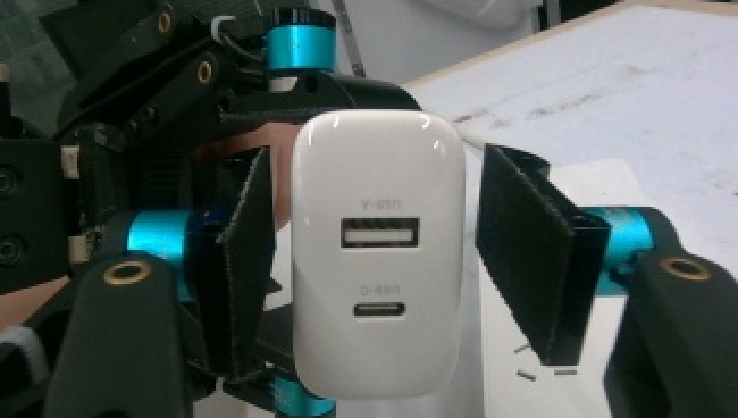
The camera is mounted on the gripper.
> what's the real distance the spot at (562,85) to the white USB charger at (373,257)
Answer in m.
about 0.445 metres
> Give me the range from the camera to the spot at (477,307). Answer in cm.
about 26.7 centimetres
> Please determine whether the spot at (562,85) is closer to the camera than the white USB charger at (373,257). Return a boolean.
false
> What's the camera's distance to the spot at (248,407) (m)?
about 0.254 metres
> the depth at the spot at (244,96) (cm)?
about 11.1 centimetres
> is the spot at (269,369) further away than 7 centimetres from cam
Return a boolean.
true
